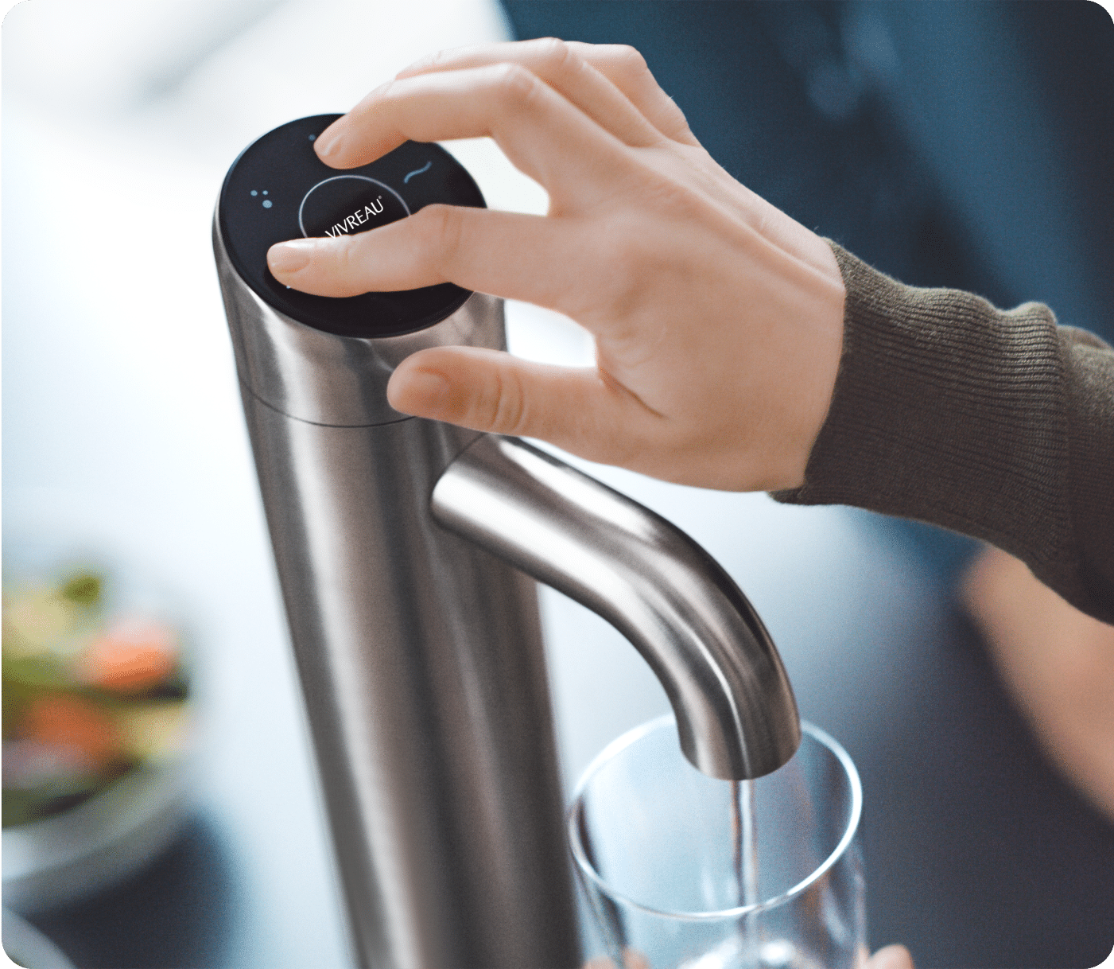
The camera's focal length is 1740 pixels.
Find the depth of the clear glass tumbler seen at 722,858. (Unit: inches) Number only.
18.9

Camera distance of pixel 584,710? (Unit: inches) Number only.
23.3

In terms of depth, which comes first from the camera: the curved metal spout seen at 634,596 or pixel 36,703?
curved metal spout seen at 634,596

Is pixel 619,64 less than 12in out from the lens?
no

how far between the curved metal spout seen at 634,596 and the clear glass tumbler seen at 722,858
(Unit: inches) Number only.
4.6

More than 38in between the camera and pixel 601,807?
no

